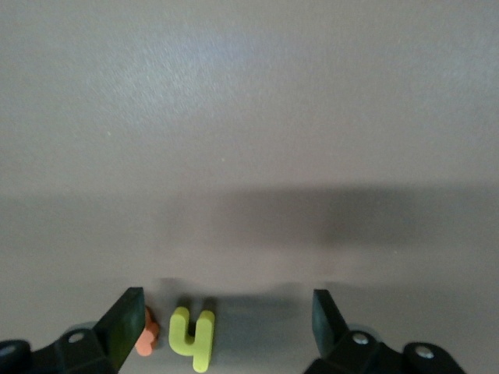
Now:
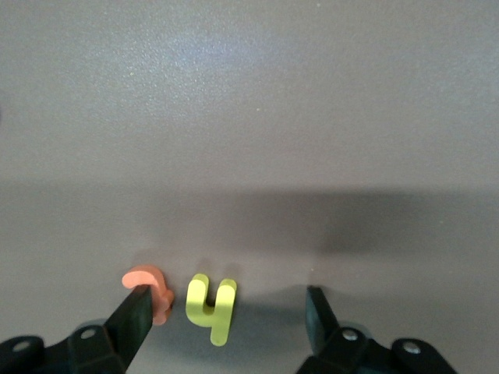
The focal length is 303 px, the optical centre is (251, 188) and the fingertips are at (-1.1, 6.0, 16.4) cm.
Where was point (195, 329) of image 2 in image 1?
[179, 358]
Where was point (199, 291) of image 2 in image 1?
[180, 324]
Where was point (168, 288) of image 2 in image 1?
[153, 319]
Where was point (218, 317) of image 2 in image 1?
[198, 346]
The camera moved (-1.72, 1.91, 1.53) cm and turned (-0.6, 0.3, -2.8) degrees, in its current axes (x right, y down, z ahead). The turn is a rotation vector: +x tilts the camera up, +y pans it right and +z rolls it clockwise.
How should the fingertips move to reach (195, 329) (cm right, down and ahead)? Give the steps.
Match in image 1: (179, 358)
Lens distortion: small
Corrected for the turn = (179, 358) rotated by (0.6, -0.3, 2.8) degrees = (170, 350)
Parallax in x = 170 − 195 = -25 px
Pixels from centre = 170 − 251 = -81 px
Depth = (focal length × move right − pixels from centre × move ahead) / parallax = (303 × (-1.72) − (-81) × 1.53) / (-25) = (-521.16 − (-123.93)) / (-25) = -397.23 / (-25) = 15.9 cm
Right of the camera = (x − centre x) × depth / focal length = (195 − 251) × 15.9 / 303 = -2.9 cm
Down from the camera = (y − centre y) × depth / focal length = (329 − 188) × 15.9 / 303 = 7.4 cm
From the fingertips = (right, down, depth) − fingertips = (-2.9, 7.4, 15.9) − (-1.1, 6.0, 16.4) = (-1.8, 1.4, -0.5) cm
Would closing now pinch that exact spot? maybe
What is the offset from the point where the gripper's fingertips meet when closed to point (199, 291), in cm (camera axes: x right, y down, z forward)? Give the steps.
Match in image 1: (180, 324)
Lens distortion: small
Corrected for the turn = (180, 324) rotated by (0.6, -0.3, 2.8) degrees = (172, 317)
Parallax in x = 172 − 199 = -27 px
Pixels from centre = 172 − 251 = -79 px
Depth = (focal length × move right − pixels from centre × move ahead) / parallax = (303 × (-1.72) − (-79) × 1.53) / (-27) = (-521.16 − (-120.87)) / (-27) = -400.29 / (-27) = 14.8 cm
Right of the camera = (x − centre x) × depth / focal length = (199 − 251) × 14.8 / 303 = -2.5 cm
Down from the camera = (y − centre y) × depth / focal length = (291 − 188) × 14.8 / 303 = 5.0 cm
From the fingertips = (right, down, depth) − fingertips = (-2.5, 5.0, 14.8) − (-1.1, 6.0, 16.4) = (-1.4, -1.0, -1.6) cm
Would closing now pinch that exact spot? maybe
